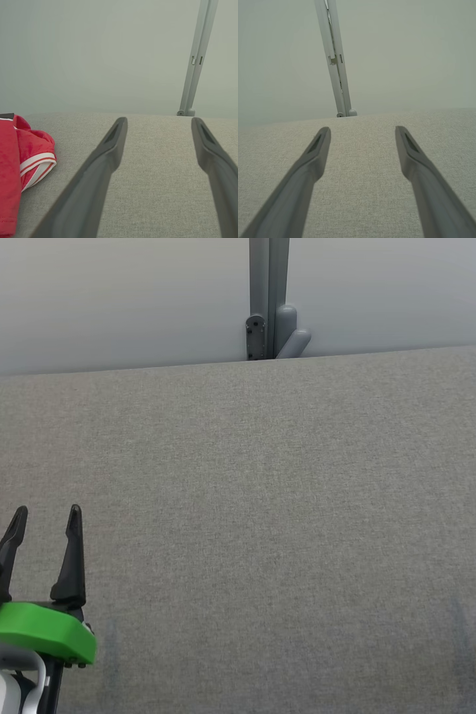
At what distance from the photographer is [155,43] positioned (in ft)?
2.044

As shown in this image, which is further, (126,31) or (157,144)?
(126,31)

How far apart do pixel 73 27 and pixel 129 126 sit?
18.34 inches

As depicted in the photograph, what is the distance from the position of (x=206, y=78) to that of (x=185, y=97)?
131 millimetres

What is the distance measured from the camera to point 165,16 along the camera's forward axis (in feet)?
1.873

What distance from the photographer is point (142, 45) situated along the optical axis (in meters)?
0.633

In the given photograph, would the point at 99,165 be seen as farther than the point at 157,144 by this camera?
No

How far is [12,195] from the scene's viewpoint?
226mm

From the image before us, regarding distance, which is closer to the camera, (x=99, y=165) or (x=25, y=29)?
(x=99, y=165)

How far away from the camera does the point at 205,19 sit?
56.0 centimetres

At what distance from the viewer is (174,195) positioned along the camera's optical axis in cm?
24.3

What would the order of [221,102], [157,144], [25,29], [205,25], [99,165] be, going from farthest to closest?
[221,102]
[25,29]
[205,25]
[157,144]
[99,165]

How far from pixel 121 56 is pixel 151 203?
1.884ft

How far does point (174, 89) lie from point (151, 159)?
1.625ft

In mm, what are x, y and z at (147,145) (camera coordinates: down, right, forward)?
(57, 61, 344)

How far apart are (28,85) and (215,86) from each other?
83.9 centimetres

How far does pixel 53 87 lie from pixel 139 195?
655 mm

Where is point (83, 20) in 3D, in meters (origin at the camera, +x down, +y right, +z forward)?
(-0.363, -0.130, 0.617)

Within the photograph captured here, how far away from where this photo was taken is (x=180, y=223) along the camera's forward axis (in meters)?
0.211

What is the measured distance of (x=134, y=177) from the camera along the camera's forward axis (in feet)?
0.906

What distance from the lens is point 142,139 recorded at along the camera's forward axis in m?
0.363

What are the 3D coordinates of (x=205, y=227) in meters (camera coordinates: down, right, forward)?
(0.149, 0.116, 0.203)

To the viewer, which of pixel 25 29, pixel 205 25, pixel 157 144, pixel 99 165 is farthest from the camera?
pixel 25 29
